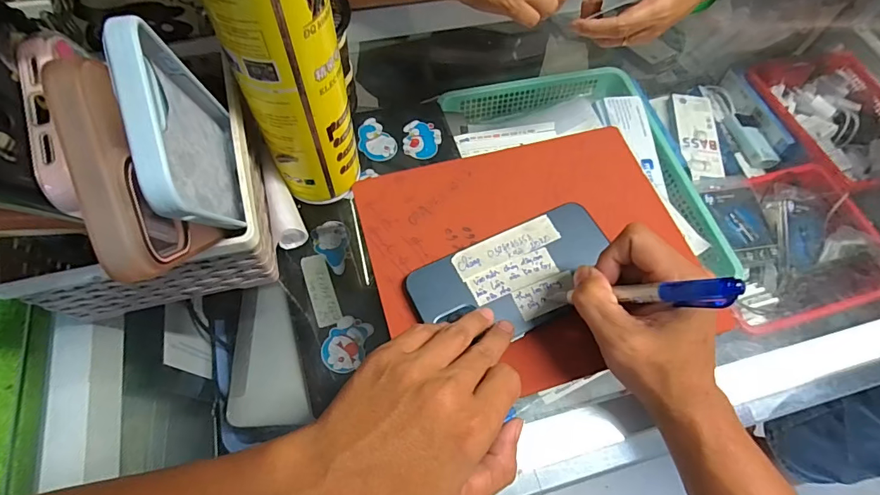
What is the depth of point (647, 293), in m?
0.266
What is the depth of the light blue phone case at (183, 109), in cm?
22.6
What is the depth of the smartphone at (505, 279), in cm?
33.3
